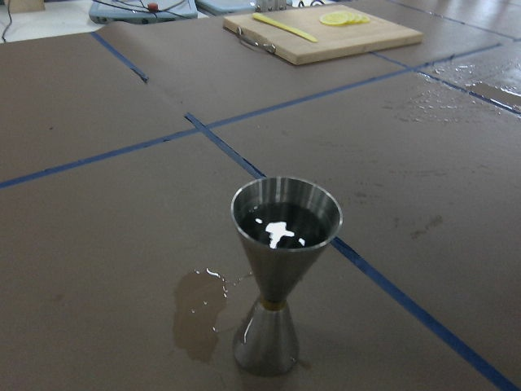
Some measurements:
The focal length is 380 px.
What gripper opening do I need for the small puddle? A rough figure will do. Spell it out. Three centimetres
